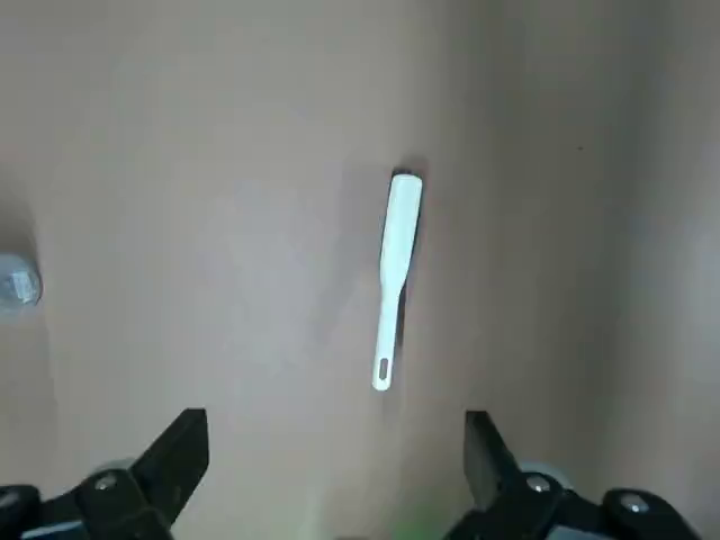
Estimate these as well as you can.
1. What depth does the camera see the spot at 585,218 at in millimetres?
598 millimeters from the camera.
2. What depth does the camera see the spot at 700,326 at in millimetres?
632 millimeters from the camera.
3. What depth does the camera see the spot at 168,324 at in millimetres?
628 millimeters from the camera.
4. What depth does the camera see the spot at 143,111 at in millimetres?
568 millimeters from the camera.
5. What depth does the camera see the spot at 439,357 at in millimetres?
640 millimeters from the camera.
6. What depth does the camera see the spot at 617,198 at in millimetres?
593 millimeters from the camera.
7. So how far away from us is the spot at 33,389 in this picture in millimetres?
I'd say 648 millimeters.
